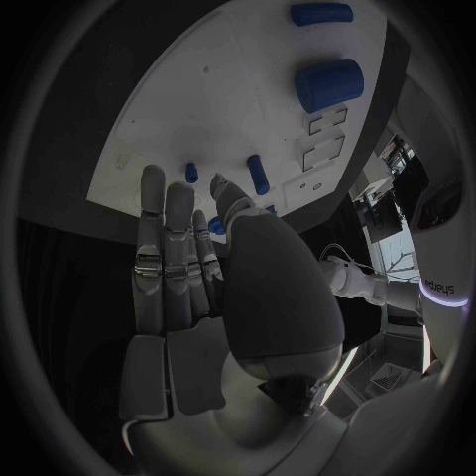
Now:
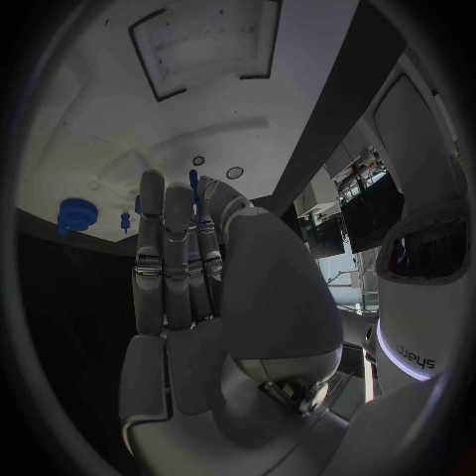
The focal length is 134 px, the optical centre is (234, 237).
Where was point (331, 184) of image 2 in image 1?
[380, 162]
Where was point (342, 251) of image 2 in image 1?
[400, 229]
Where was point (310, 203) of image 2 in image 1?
[363, 185]
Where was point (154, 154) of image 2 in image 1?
[284, 185]
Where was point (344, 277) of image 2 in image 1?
[406, 259]
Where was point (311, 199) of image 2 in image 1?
[363, 182]
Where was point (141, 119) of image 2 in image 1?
[285, 172]
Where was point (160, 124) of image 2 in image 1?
[292, 173]
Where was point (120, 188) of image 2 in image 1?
[259, 204]
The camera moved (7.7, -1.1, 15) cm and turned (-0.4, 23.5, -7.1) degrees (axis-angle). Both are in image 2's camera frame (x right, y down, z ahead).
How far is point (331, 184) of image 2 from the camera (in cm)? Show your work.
In image 1: (380, 162)
Lens distortion: too large to triangulate
Depth by eye: about 136.0 cm
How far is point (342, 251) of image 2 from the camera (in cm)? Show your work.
In image 1: (400, 229)
Lens distortion: too large to triangulate
Depth by eye: about 117.4 cm
